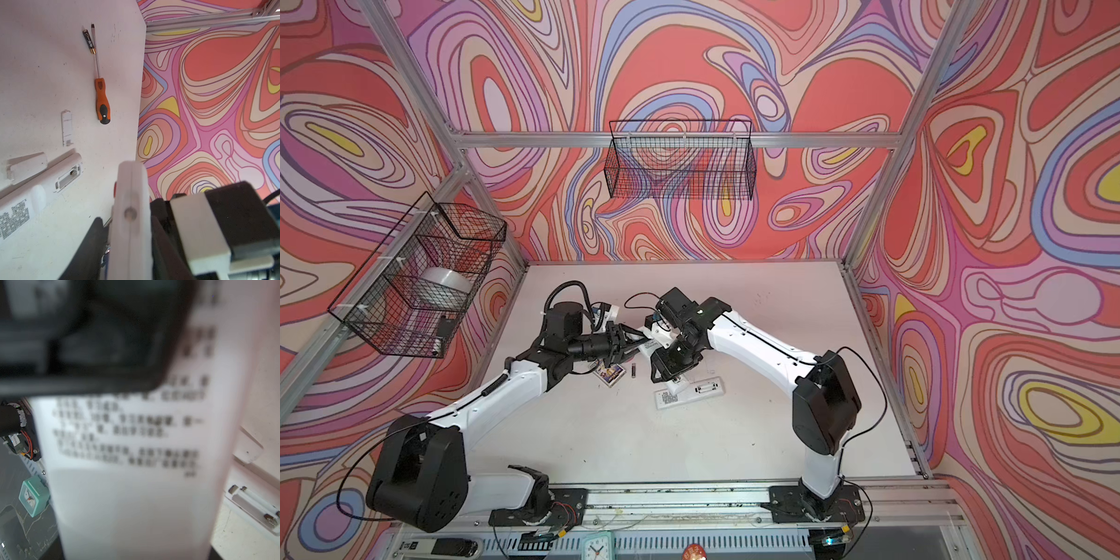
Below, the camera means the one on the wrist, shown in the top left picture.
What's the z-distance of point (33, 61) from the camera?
20.5 cm
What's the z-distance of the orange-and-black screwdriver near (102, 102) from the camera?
36.0 cm
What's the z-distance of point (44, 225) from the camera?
25.7 cm
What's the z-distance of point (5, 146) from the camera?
18.1 cm
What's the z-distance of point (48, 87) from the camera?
23.4 cm
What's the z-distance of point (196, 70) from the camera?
70.5 cm
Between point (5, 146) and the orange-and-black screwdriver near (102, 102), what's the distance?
21.6 cm
